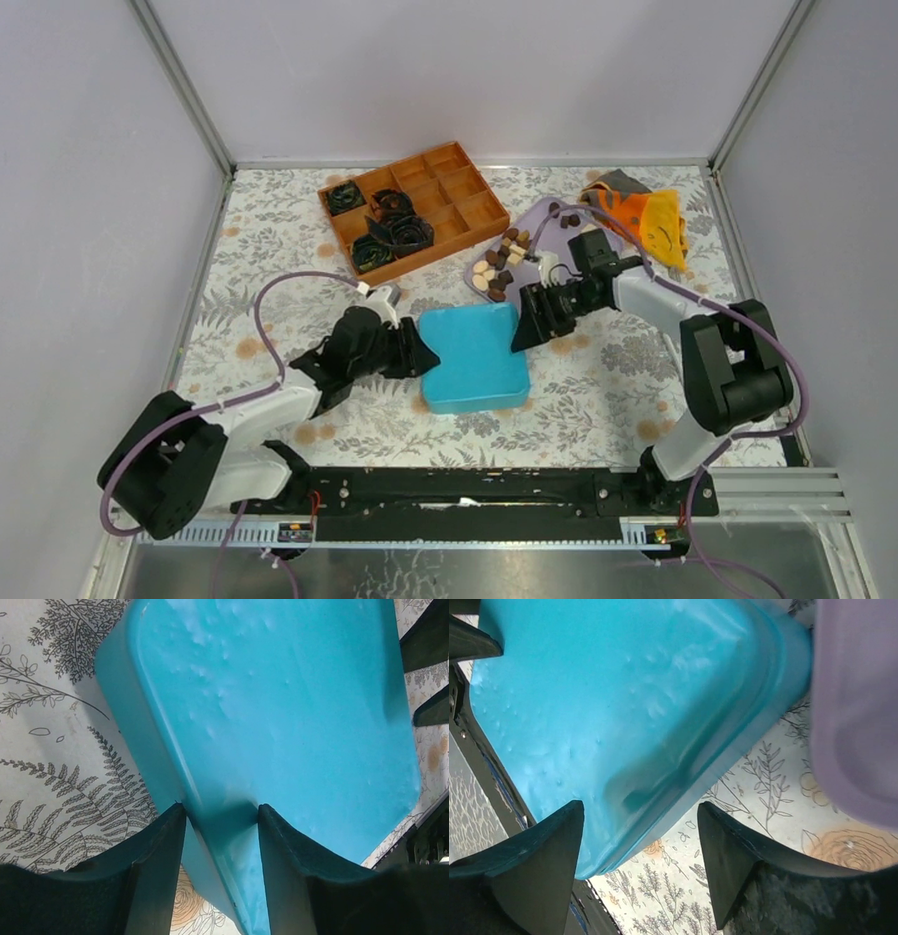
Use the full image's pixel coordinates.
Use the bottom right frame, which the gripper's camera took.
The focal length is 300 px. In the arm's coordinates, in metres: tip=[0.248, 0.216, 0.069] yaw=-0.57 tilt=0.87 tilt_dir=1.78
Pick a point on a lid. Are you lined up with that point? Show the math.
Lid: pixel (622, 704)
Spot straight below the gripper: (640, 807)
Offset right in the picture ≈ -0.012 m
Offset up in the picture ≈ 0.050 m
Picture right, in the arm's axes = (cos(yaw), sin(yaw)) = (cos(-0.57), sin(-0.57)) = (0.842, -0.540)
Picture up, in the arm's axes = (-sin(yaw), cos(yaw)) = (0.540, 0.842)
Move = offset right × picture right + offset up × picture up = -0.012 × (0.842, -0.540) + 0.050 × (0.540, 0.842) = (0.017, 0.049) m
Target = tip + move = (0.248, 0.216) + (0.017, 0.049) = (0.265, 0.265) m
Distance to move = √(0.017² + 0.049²) = 0.052 m
Lined up (within 0.02 m)? 0.052 ≥ 0.02, so no
